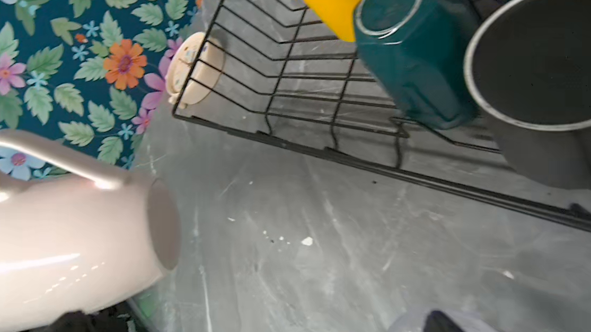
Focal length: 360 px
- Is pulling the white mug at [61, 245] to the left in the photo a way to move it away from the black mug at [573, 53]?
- Yes
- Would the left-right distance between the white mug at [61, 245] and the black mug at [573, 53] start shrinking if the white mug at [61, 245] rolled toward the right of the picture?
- Yes
